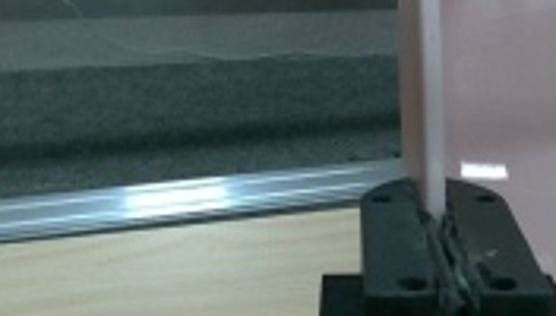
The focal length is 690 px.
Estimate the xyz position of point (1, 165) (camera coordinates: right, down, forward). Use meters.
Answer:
(-0.491, 0.016, 1.312)

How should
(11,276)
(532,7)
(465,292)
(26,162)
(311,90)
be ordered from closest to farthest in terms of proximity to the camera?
(465,292), (532,7), (11,276), (26,162), (311,90)

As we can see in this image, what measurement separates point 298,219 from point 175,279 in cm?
7.6

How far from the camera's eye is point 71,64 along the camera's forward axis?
1.538 metres

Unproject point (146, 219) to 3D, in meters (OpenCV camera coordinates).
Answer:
(-0.218, 0.106, 1.207)

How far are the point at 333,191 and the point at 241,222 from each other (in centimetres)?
90.7

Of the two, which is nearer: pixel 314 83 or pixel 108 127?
pixel 108 127

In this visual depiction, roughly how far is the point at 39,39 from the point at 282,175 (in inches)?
26.42

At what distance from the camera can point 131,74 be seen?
152.4cm

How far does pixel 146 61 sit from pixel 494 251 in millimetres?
1521

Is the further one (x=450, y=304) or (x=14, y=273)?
(x=14, y=273)

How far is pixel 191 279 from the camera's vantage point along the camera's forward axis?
354 millimetres

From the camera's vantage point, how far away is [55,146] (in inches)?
53.28

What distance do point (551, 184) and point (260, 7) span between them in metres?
1.630

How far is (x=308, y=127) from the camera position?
56.02 inches

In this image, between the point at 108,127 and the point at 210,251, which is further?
the point at 108,127

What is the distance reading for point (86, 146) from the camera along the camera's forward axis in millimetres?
1357

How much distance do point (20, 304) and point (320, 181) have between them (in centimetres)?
97.9

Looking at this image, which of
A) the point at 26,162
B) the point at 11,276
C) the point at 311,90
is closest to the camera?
the point at 11,276

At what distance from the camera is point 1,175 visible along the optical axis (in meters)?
1.295

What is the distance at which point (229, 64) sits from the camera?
1.567 metres

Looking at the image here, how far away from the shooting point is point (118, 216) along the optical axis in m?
1.208

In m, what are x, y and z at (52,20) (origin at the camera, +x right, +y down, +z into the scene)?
(-0.505, -0.311, 1.660)
